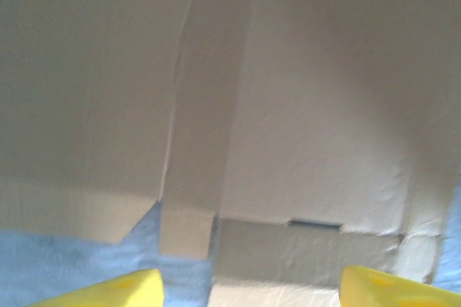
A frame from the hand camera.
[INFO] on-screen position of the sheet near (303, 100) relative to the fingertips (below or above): above
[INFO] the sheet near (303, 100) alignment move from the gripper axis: right: 3.8 centimeters and up: 2.4 centimeters
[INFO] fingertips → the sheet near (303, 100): 15.2 centimeters
